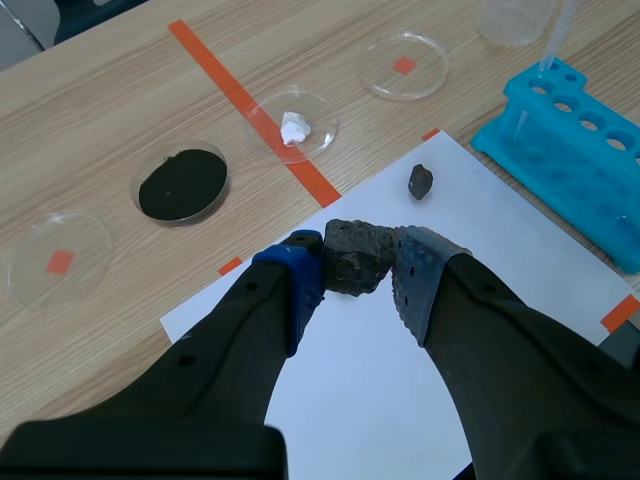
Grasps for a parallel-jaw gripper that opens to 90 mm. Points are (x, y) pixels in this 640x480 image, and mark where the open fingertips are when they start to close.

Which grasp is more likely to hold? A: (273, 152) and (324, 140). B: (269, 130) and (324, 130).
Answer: B

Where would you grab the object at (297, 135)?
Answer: [[271, 137], [321, 127]]

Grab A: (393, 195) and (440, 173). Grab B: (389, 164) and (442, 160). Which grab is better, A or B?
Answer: A

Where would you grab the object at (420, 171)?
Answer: [[395, 183], [443, 192]]

